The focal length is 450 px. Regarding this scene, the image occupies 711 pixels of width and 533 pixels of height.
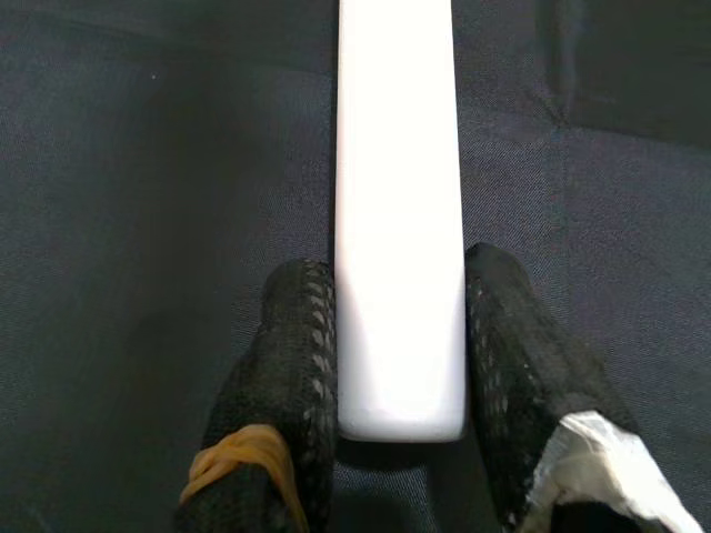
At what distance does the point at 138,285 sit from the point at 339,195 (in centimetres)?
6.0

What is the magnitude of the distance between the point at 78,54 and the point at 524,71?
5.56 inches

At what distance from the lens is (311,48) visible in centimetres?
14.3

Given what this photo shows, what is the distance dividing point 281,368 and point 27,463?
0.261 ft

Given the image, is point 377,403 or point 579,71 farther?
point 579,71

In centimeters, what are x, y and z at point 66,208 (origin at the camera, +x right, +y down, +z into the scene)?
(-8.0, -1.5, 12.3)

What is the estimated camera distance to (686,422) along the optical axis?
0.350 feet

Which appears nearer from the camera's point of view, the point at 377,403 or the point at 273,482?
the point at 273,482

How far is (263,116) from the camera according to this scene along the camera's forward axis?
135 mm

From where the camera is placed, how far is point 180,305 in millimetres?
115

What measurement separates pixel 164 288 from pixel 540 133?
4.60 inches

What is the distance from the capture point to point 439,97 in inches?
4.02

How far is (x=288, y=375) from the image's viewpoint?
62mm

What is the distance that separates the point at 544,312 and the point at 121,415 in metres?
0.096

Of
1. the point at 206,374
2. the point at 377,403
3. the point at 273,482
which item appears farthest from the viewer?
the point at 206,374

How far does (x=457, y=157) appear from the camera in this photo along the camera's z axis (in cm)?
9.9

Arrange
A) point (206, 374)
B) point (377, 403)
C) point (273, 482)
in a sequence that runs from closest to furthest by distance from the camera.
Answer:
point (273, 482) → point (377, 403) → point (206, 374)

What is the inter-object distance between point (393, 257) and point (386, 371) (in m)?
0.022

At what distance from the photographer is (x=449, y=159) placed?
98 mm

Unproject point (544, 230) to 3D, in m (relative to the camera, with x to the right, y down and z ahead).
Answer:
(0.052, -0.009, 0.124)

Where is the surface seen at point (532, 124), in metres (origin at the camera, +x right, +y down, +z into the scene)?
(0.054, -0.042, 0.137)

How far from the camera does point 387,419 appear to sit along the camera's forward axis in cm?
8.0

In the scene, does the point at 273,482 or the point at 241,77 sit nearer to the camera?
the point at 273,482
